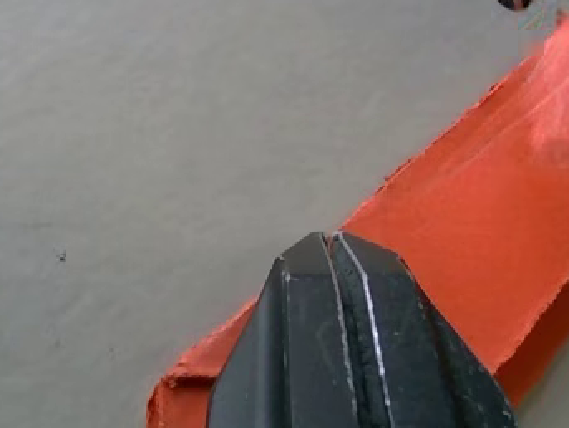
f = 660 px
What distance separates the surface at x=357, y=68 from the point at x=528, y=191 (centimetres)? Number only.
4.0

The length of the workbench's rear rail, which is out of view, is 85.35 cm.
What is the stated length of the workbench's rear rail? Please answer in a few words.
It is 85.35 cm.

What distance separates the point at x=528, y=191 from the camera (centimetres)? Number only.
11.6

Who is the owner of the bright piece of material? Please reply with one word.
Unknown

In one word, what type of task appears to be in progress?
Manipulation

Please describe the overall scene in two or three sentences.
A plain grey surface fills much of the view, and a bright orange-red piece of material with rough edges runs diagonally across it. A dark, tapered gripper extends up from the bottom edge in front of the material. Part of a small dark object is visible at the top right.

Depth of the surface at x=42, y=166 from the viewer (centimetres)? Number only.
10.9

